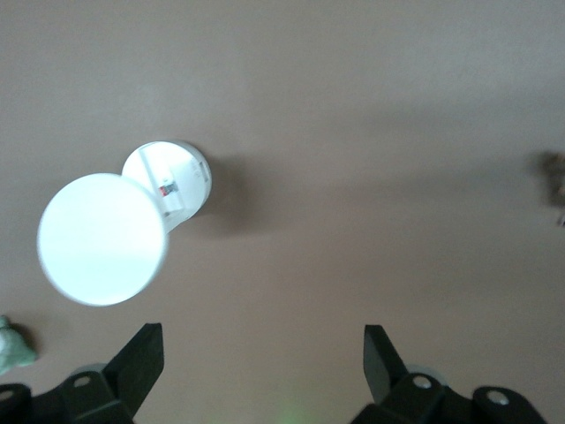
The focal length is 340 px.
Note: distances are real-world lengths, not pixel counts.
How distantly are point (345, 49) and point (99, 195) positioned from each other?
1.160 feet

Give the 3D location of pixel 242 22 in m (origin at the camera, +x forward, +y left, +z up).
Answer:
(0.445, 0.056, 0.253)

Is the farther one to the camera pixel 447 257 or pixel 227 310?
pixel 227 310

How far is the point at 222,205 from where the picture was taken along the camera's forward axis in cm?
51.9

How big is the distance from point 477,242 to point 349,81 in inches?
12.43

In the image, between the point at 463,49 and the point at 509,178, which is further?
the point at 509,178

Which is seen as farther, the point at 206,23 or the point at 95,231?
the point at 206,23

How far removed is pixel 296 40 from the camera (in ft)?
1.477

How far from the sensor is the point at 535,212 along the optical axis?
51.4 cm

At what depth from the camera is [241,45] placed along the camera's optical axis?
0.453m

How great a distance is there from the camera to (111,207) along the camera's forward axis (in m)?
0.292

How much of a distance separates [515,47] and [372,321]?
0.449 m

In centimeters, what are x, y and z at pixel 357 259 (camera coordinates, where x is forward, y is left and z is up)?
(54.2, -11.4, -6.9)

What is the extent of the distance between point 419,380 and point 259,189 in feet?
1.390

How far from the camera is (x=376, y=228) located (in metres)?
0.526

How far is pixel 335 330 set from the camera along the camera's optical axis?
58.2 centimetres

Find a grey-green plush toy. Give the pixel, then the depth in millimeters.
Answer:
(13, 347), 569 millimeters

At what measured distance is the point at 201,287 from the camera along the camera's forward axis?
22.13 inches
